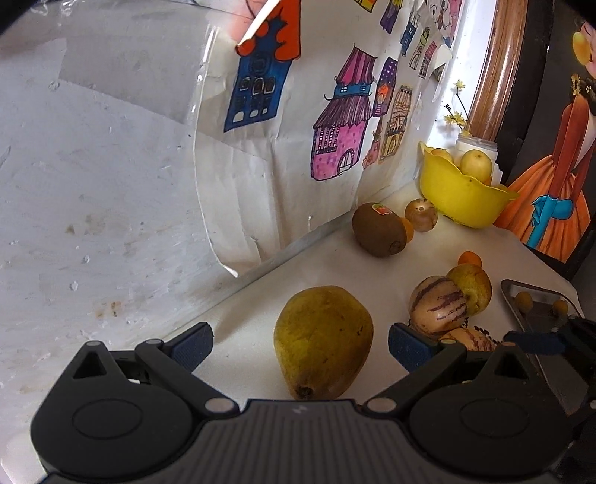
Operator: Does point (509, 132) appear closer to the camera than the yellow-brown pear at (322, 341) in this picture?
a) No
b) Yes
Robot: a) No
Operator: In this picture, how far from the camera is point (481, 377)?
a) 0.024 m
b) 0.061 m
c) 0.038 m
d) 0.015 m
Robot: b) 0.061 m
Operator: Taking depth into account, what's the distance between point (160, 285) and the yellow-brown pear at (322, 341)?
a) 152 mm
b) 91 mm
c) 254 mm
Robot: b) 91 mm
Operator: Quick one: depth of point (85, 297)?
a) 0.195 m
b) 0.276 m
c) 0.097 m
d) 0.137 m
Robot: c) 0.097 m
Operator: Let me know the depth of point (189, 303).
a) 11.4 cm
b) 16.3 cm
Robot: b) 16.3 cm
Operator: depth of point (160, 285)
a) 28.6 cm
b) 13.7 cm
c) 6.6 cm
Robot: b) 13.7 cm
